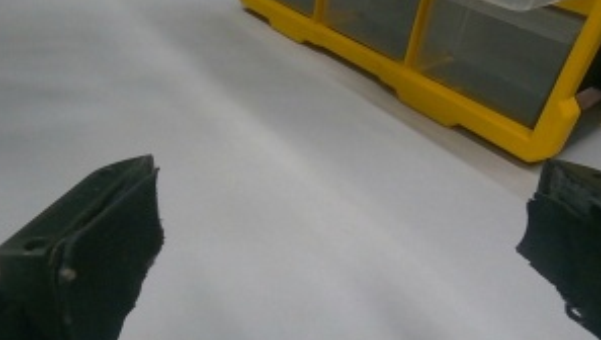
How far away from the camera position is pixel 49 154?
270 mm

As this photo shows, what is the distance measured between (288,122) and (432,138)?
0.362 ft

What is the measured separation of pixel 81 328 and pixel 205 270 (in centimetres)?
14.3

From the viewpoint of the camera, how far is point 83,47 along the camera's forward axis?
400mm

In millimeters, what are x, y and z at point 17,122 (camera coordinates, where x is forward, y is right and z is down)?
(294, -191, -32)

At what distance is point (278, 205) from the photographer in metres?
0.255

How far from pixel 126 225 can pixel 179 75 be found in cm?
31.3

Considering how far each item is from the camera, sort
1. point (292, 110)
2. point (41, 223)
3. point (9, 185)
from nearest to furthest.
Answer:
1. point (41, 223)
2. point (9, 185)
3. point (292, 110)

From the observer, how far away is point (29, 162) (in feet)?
0.858

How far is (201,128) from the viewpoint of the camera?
12.28 inches

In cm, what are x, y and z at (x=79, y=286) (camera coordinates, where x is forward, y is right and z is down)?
(7.0, -3.5, 1.8)

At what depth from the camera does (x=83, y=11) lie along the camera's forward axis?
471mm

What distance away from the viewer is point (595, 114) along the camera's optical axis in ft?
1.043

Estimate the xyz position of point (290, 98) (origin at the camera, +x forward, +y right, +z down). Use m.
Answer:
(0.363, -0.008, -0.060)

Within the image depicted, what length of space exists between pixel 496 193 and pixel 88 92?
0.304m

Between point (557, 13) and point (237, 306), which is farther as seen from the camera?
point (557, 13)

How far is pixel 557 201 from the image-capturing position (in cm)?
7.4

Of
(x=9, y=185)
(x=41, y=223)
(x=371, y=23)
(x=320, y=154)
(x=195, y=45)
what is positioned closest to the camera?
(x=41, y=223)

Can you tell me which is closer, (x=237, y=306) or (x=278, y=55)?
(x=237, y=306)

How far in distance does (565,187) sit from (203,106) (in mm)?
295

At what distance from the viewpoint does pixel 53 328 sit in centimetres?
6.8

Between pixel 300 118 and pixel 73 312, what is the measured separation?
27.8 cm

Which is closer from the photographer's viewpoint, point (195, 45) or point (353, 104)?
point (353, 104)
